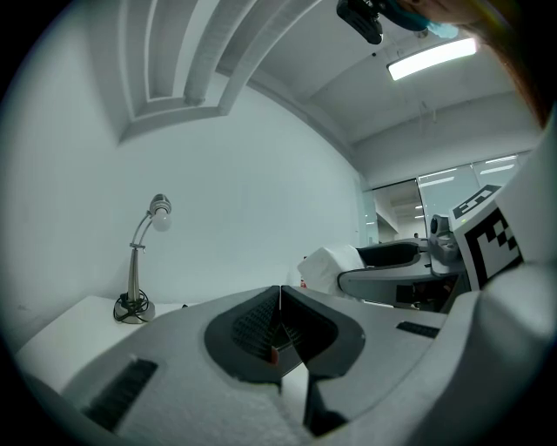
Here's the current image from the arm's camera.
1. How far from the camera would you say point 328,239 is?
The scene depth at point 328,239 is 119.3 cm.
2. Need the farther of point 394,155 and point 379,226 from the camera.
Of point 394,155 and point 379,226, the camera is farther from point 379,226.
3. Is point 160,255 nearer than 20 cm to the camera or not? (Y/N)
N
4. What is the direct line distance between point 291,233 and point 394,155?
The segment joining point 291,233 and point 394,155 has a length of 293.3 cm.
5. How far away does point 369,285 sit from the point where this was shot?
Point 369,285 lies at roughly 10.3 cm from the camera.
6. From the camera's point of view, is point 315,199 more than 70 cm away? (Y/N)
Y
